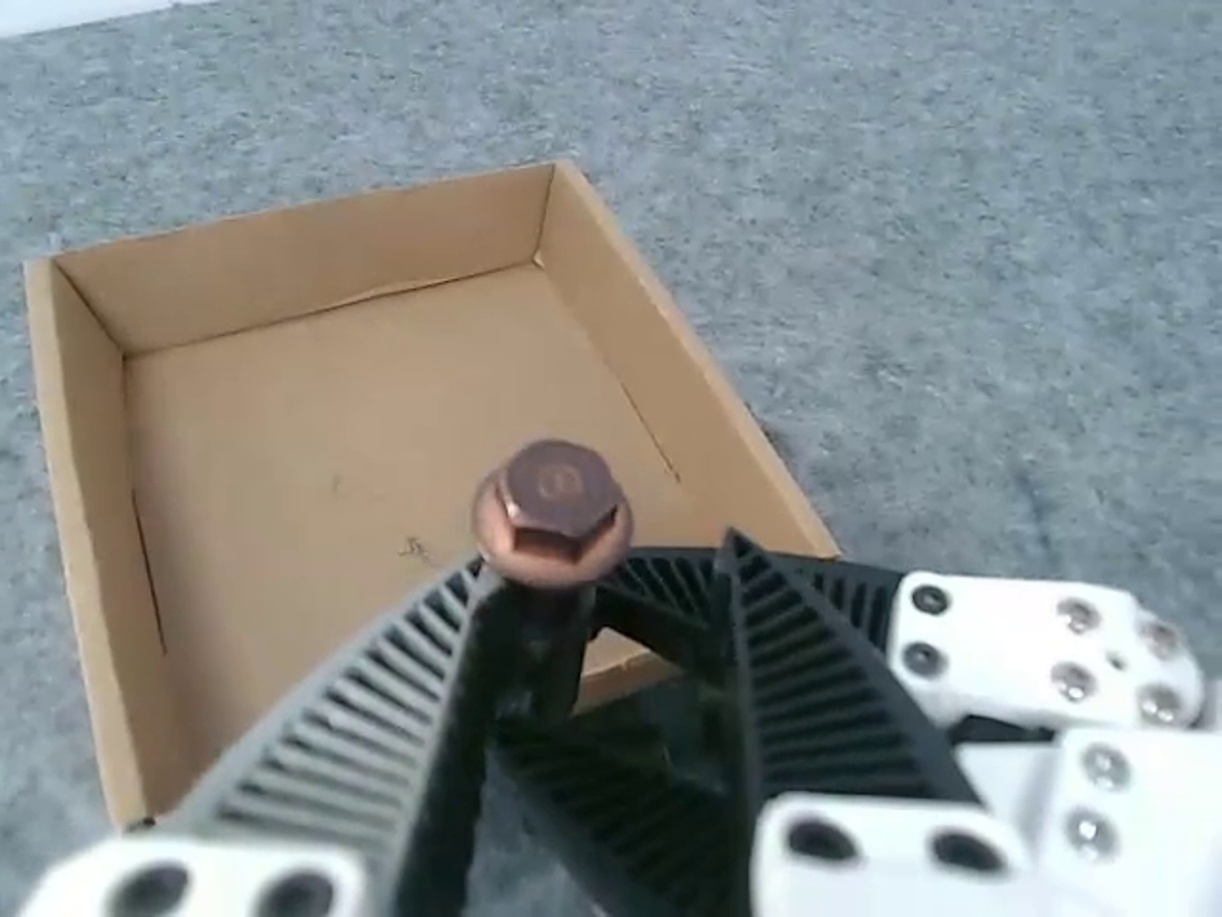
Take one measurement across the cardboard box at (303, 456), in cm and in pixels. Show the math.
Actual size: about 14.9 cm
Endpoints: (64, 549), (677, 313)
Size in the image = sqrt((677 - 64)^2 + (549 - 313)^2) = 657 px
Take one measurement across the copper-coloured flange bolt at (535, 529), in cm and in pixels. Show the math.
Actual size: about 1.9 cm
Endpoints: (488, 561), (613, 477)
Size in the image = sqrt((613 - 488)^2 + (561 - 477)^2) = 151 px
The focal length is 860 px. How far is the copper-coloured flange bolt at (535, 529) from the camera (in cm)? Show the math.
Depth = focal length * actual size / size in the image = 860 * 1.9 / 151 = 10.8 cm
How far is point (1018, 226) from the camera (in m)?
0.306
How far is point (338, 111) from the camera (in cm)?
30.7
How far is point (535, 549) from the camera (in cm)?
10.5
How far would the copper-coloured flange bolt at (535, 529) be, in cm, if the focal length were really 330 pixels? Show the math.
Depth = focal length * actual size / size in the image = 330 * 1.9 / 151 = 4.2 cm
